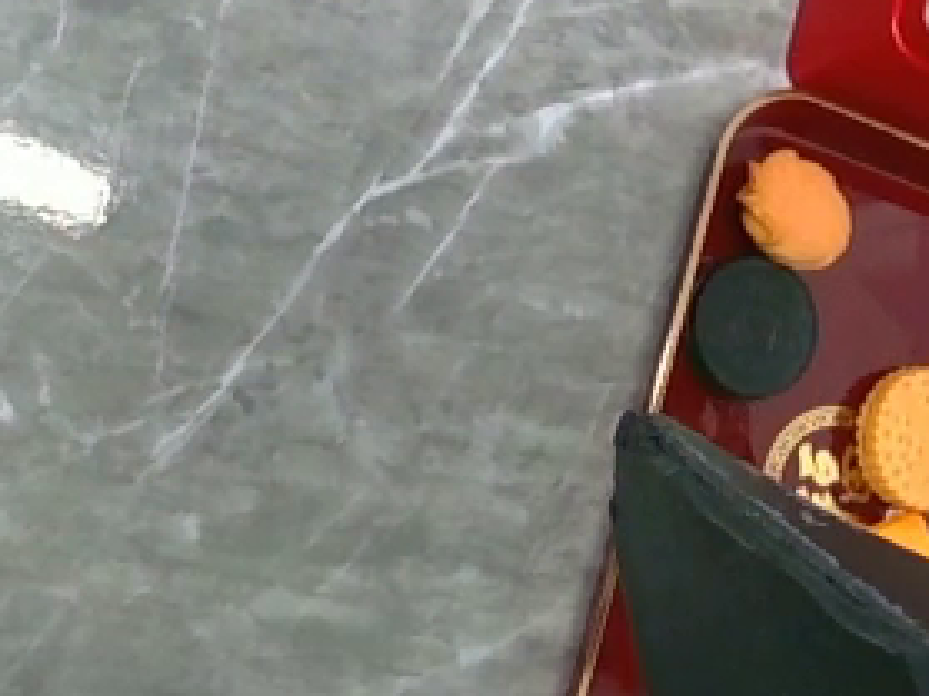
Query: Is the orange flower cookie seen at (800, 221) narrow enough for the jaws at an opening of 0.065 m?
Result: yes
Query: which way would the round golden cookie seen at (917, 427) have to go, left or right, to be in the middle of the frame horizontally?
Result: left
Query: Picture-wise, is the orange flower cookie seen at (800, 221) up or down from the round golden cookie seen at (917, 427)?
Result: up
Query: what sideways direction should the orange flower cookie seen at (800, 221) move in to be centred in the image horizontally?
Result: left
